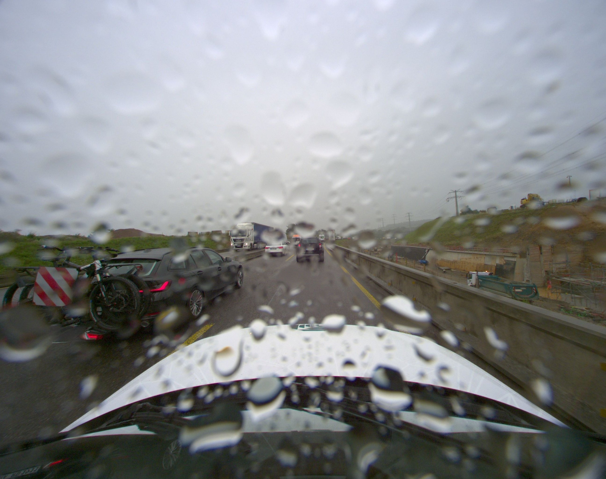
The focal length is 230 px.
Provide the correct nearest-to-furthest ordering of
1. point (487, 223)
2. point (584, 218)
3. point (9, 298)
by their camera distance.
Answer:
point (9, 298) < point (584, 218) < point (487, 223)

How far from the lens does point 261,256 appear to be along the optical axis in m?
19.6

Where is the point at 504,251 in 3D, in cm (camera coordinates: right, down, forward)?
(4184, 277, 4810)

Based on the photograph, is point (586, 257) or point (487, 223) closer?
point (586, 257)

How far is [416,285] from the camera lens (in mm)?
4504

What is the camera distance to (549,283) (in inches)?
1535

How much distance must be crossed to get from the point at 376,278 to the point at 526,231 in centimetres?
6131

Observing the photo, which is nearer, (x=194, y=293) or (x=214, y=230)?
(x=194, y=293)

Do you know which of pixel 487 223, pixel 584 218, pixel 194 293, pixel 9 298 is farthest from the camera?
pixel 487 223

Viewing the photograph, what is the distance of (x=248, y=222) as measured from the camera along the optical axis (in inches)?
1352

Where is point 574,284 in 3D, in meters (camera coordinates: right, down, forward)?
(33.97, 5.88, 28.84)

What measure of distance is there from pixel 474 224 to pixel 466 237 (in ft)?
30.3

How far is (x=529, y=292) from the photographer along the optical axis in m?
24.8

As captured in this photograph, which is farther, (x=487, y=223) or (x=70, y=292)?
(x=487, y=223)

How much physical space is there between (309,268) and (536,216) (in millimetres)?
64587

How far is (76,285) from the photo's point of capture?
115 inches

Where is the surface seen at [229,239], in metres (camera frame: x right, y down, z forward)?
(-18.55, 0.32, 53.76)

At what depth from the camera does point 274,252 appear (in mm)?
19530

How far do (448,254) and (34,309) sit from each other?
260 ft

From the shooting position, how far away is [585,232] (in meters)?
41.6

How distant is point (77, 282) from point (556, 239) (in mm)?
63627

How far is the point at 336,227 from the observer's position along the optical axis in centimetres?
4282

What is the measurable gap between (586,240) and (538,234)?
6122 mm
